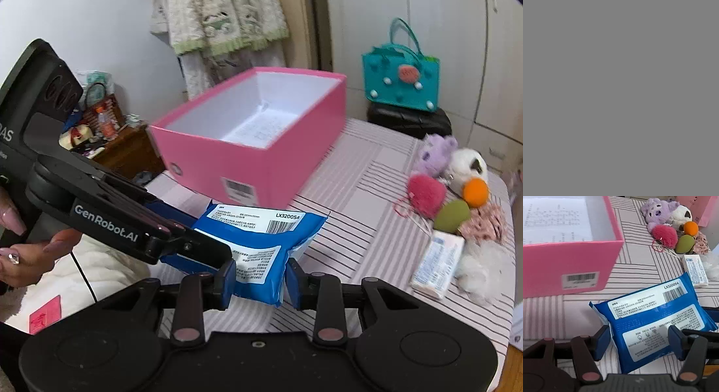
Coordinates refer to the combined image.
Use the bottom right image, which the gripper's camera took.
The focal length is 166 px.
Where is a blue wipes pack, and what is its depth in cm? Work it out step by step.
Position in the image: (650, 322)
Edges: (641, 289), (670, 352)
Size in pixels = sqrt((670 - 641)^2 + (352 - 289)^2) = 69 px
Actual size: about 7.5 cm
Depth = focal length * actual size / size in pixels = 166 * 7.5 / 69 = 18.0 cm
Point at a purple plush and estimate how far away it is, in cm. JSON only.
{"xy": [657, 210], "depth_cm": 38.4}
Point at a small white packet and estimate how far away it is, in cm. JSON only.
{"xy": [695, 269], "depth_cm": 34.6}
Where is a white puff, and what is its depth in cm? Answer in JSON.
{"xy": [713, 262], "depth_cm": 36.8}
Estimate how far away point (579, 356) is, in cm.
7.6
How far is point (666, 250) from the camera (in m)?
0.384
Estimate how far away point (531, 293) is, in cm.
20.1
